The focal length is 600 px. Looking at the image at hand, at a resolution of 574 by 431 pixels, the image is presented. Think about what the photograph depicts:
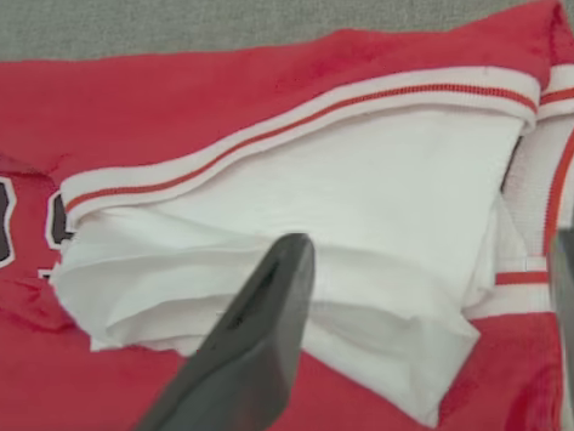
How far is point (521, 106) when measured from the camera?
0.539 ft

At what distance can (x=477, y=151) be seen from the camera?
0.548 feet

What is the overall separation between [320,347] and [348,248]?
0.093 ft

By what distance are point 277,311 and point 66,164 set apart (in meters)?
0.170

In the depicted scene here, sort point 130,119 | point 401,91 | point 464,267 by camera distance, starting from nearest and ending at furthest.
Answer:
point 464,267
point 401,91
point 130,119

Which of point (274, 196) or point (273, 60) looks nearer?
point (274, 196)

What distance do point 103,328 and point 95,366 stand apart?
22 mm

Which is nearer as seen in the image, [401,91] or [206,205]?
[401,91]

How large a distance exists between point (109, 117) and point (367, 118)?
104mm

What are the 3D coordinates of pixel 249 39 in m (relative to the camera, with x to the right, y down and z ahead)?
(-0.014, -0.069, 0.240)

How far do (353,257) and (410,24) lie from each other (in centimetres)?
9.7

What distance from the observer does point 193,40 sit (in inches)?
9.89

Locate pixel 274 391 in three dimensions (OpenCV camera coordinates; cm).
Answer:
(-0.1, 2.5, 8.7)

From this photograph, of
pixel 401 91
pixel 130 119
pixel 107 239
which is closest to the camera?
pixel 401 91

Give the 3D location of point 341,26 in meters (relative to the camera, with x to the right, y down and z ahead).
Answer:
(0.020, -0.071, 0.224)

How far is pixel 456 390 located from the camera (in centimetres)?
15.9

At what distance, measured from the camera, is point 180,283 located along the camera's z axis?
189 mm

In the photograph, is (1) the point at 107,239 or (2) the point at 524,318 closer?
(2) the point at 524,318

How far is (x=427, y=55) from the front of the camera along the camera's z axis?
0.604 ft

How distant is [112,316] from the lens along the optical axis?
0.654 ft

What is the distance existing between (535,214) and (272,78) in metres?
0.103

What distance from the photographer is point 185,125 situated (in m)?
0.223

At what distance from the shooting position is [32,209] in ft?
0.825
